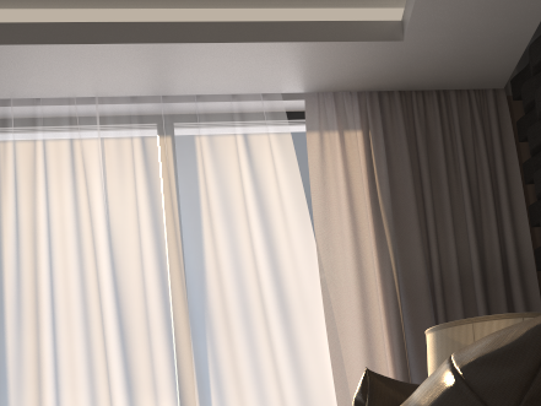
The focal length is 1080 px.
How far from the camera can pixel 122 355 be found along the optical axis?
14.8 ft

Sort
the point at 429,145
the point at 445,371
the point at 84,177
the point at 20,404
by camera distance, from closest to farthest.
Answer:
the point at 445,371
the point at 20,404
the point at 84,177
the point at 429,145

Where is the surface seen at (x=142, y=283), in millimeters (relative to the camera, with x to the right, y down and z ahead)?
(-533, 343, 4565)

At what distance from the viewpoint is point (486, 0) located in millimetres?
4119

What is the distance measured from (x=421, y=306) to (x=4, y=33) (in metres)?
2.03

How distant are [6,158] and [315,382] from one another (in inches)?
63.4

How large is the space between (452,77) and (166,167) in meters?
1.34

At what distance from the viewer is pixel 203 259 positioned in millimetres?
4637

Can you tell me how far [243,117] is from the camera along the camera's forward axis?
4.85 m

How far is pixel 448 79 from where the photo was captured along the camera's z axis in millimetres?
4880

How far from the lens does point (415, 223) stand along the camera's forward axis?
4.76 meters

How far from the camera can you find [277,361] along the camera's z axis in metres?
4.61

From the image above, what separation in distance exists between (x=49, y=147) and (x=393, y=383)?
9.05ft

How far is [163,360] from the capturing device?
4.56m

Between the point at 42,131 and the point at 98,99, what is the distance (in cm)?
28

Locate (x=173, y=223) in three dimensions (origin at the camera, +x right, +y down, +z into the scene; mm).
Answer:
(-410, 92, 4649)

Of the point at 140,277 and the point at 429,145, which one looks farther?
the point at 429,145

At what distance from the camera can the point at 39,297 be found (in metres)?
4.54

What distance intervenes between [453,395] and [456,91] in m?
3.34

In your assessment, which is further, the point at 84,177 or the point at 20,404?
the point at 84,177

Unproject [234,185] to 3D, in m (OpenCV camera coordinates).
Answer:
(-0.15, -0.07, 4.74)

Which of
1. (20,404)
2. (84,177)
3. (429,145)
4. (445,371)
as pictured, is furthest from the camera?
(429,145)

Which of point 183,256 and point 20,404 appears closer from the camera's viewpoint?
point 20,404
